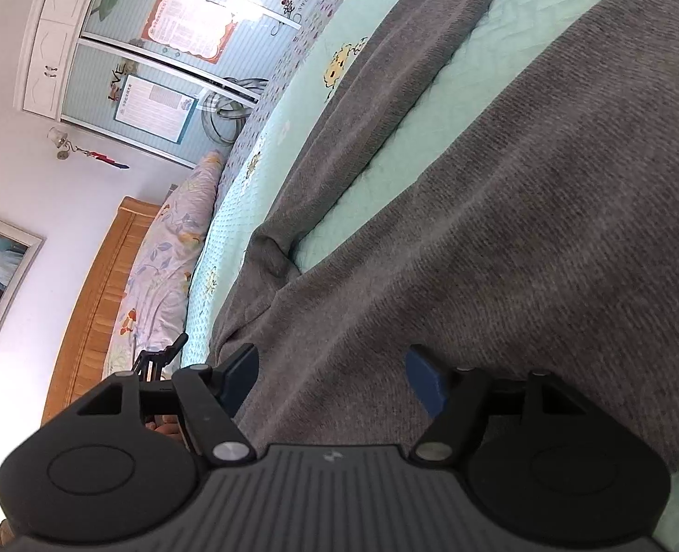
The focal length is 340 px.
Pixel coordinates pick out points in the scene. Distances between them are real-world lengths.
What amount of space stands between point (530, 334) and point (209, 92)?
104.43 inches

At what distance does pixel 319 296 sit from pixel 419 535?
21.0 cm

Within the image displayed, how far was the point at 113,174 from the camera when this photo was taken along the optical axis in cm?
203.2

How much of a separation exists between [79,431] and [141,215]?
2.128m

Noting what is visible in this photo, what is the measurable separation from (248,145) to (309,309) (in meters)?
1.022

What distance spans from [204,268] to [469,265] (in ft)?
3.179

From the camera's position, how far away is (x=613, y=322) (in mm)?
84

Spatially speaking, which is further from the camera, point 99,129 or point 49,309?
point 99,129

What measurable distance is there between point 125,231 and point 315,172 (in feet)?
5.998

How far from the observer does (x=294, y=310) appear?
10.50 inches

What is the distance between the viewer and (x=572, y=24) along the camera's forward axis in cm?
11.1

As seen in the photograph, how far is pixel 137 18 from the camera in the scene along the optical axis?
1.591 meters

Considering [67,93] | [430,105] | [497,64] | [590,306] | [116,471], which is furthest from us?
[67,93]

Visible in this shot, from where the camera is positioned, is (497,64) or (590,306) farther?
(497,64)

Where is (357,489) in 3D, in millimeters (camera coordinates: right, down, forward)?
(3, 36, 51)

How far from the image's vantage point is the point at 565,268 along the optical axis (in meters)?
0.105

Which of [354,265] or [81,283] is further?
[81,283]

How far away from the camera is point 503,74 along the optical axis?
0.516 feet

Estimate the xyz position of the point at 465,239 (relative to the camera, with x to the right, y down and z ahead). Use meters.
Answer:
(0.055, -0.016, 0.144)

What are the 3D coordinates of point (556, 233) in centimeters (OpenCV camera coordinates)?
(8.2, -1.6, 11.1)

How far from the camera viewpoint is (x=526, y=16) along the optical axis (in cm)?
14.5

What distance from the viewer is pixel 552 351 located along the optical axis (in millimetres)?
102

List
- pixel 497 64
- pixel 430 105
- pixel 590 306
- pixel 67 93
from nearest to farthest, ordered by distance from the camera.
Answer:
1. pixel 590 306
2. pixel 497 64
3. pixel 430 105
4. pixel 67 93
